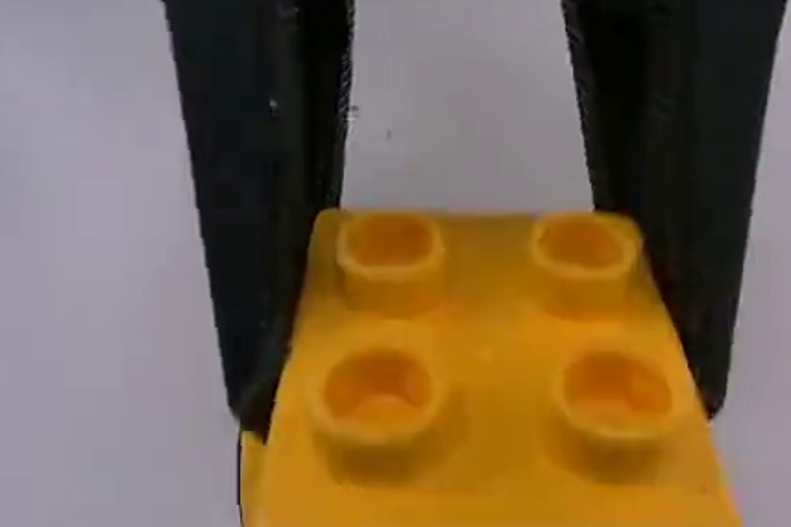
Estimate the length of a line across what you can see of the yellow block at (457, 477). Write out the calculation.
Physical span ≈ 3.5 cm
Edge pixels: (255, 477), (719, 477)
Span in pixels = 719 - 255 = 464 px
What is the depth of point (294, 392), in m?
0.061
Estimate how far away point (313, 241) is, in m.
0.076
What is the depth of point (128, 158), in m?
0.184
